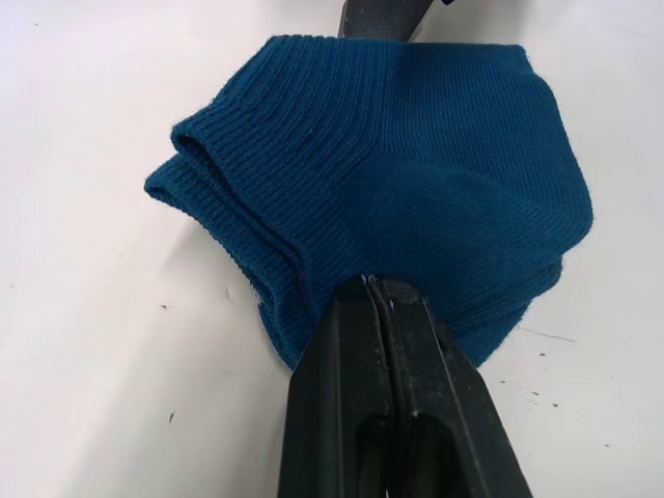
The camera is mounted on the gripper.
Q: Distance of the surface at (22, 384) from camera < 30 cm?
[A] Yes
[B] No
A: A
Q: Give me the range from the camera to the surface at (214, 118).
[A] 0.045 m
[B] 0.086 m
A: B
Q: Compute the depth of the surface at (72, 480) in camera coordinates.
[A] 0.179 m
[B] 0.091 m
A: B
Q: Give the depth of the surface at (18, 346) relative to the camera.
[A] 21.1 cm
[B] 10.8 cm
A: B
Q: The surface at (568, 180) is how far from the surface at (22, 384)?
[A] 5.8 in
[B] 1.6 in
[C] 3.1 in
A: A
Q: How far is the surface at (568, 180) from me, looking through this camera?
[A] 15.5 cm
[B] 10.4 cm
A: B
